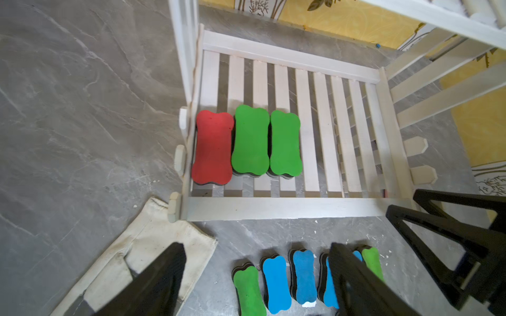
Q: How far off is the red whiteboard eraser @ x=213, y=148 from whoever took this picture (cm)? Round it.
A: 17
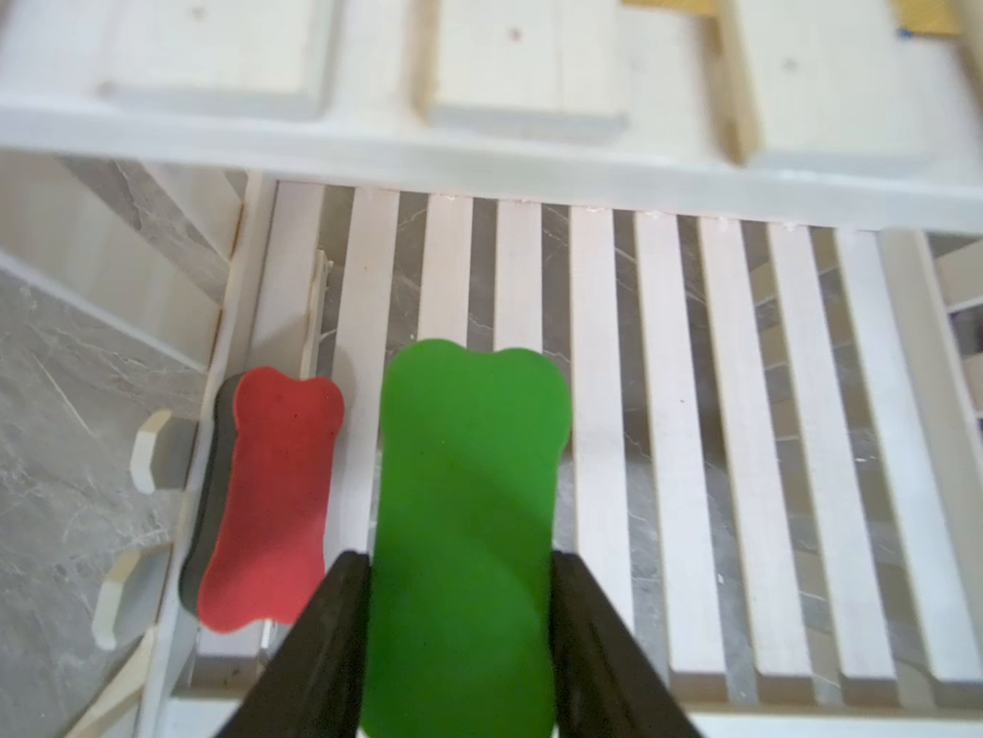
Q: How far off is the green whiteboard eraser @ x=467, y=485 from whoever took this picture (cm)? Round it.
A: 9
